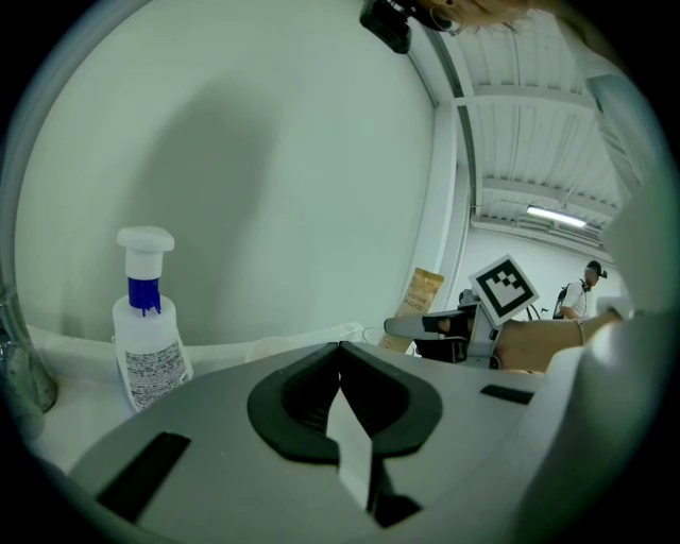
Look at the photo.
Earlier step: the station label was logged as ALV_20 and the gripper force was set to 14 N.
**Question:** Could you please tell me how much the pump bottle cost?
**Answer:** Sorry, the photo can't tell me that.

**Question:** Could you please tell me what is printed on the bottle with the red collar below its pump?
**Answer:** The collar below the pump is actually blue, and the bottle has a block of small dark text on it.

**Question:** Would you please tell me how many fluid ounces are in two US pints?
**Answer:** Two US pints equal 32 US fluid ounces.

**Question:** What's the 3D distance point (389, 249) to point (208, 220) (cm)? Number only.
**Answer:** 70.0

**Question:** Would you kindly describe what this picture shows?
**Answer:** A fisheye view from a gripper shows its dark jaws in front of a pale wall, with a pump bottle on the left, and a device with a black-and-white square marker and a person in the background on the right.

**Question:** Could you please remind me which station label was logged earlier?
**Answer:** It was ALV_20.

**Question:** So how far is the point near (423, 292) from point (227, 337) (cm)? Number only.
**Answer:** 40.1

